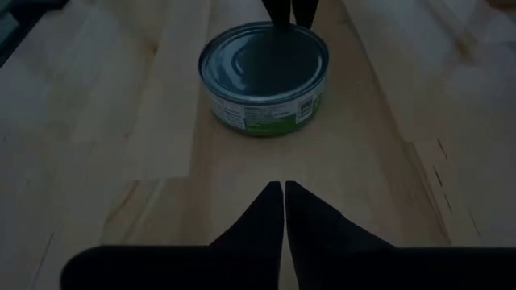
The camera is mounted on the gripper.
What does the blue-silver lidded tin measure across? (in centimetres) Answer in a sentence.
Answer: Edge to edge, the blue-silver lidded tin spans 7.6cm.
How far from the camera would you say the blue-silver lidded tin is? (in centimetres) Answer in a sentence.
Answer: In camera coordinates, the blue-silver lidded tin has a depth of 16.3cm.
